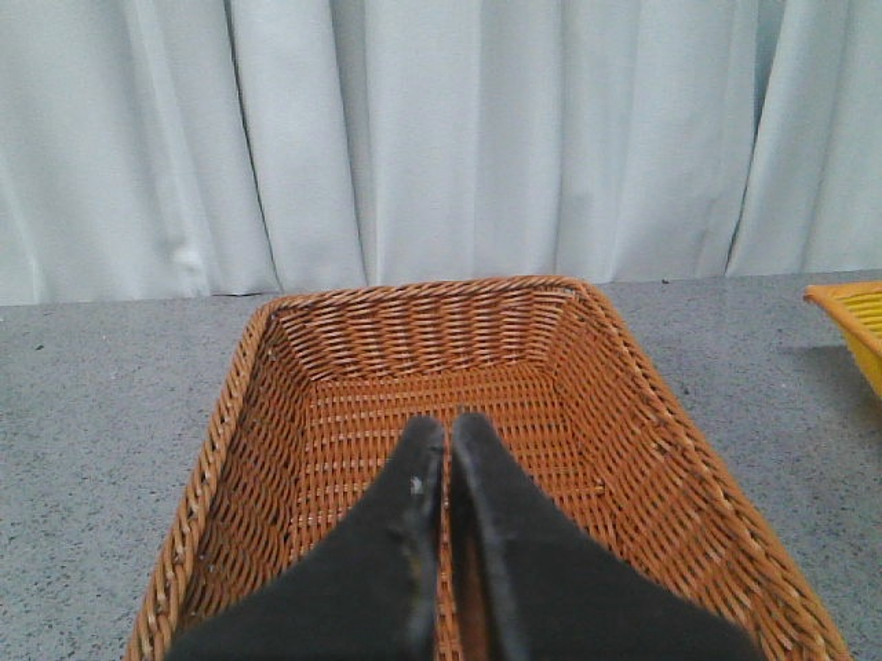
Which way should the end effector shift to line up with the brown basket at pixel column 332, row 371, left or right? Answer: left
What's the camera's distance to the brown basket at pixel column 332, row 371, in meters? Answer: ~0.484 meters
